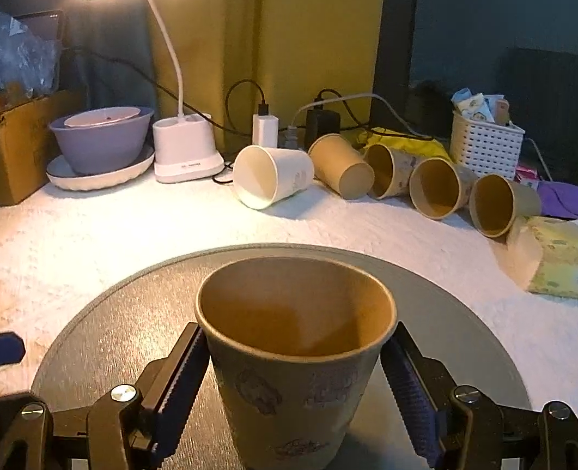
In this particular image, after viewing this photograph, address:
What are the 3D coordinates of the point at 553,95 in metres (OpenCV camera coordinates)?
(0.616, -0.332, 0.554)

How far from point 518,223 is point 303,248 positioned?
22.9 cm

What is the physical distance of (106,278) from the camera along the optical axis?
0.256 meters

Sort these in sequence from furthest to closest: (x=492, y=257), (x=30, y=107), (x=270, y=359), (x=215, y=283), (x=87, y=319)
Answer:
(x=30, y=107) → (x=492, y=257) → (x=87, y=319) → (x=215, y=283) → (x=270, y=359)

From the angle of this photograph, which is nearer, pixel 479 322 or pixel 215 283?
pixel 215 283

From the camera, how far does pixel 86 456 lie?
2.39 inches

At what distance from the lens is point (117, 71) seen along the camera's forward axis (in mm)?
458

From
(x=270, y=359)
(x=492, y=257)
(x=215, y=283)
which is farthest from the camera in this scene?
(x=492, y=257)

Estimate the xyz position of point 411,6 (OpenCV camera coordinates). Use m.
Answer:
(0.203, -0.387, 0.443)

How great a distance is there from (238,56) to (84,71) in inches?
11.67

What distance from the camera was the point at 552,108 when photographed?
1.873ft

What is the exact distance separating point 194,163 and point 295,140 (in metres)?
0.154

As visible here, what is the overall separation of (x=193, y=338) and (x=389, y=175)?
0.370 metres

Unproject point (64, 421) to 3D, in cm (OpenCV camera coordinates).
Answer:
(-6.0, 4.9, 6.4)

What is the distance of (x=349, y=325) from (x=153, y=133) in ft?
1.458

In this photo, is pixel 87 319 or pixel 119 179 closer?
pixel 87 319

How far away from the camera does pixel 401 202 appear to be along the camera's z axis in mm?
419

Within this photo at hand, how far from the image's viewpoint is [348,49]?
0.436 metres

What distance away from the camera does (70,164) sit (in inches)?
16.49

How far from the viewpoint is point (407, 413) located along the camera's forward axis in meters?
0.084

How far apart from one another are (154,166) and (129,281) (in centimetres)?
26.6

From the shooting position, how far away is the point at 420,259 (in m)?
0.302

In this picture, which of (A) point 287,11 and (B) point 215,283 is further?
(A) point 287,11
